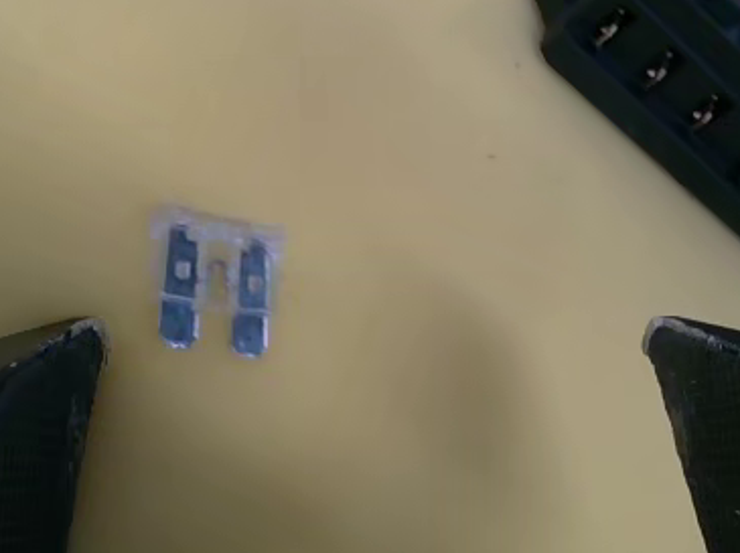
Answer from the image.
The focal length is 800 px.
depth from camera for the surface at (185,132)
4.6 inches
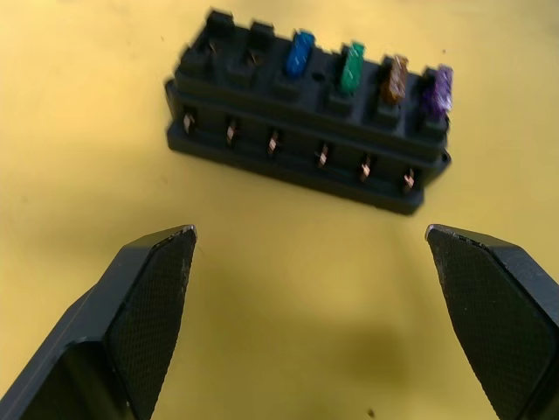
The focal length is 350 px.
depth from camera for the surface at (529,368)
2.4 inches
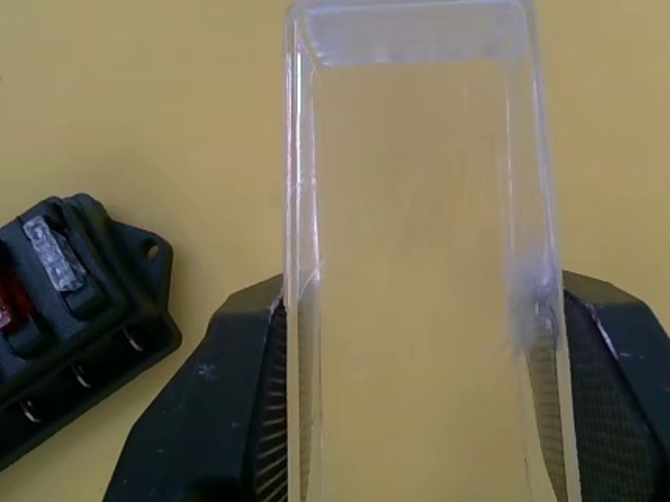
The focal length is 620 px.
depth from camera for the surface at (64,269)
5.3 inches
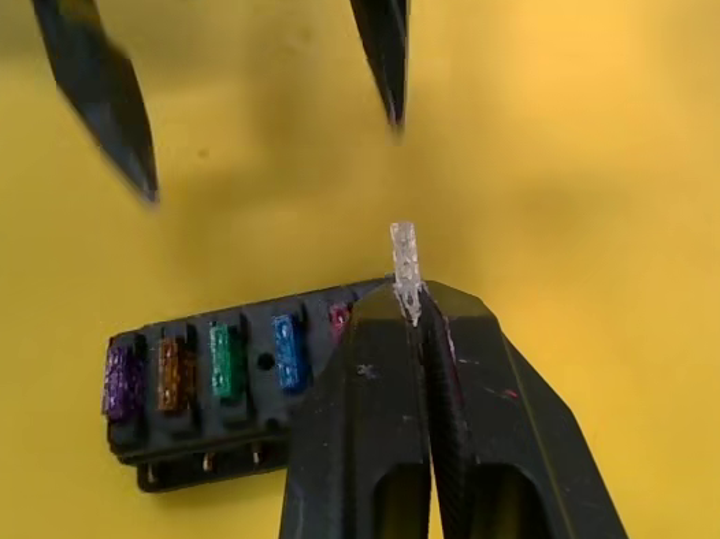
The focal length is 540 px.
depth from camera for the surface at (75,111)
6.0 inches
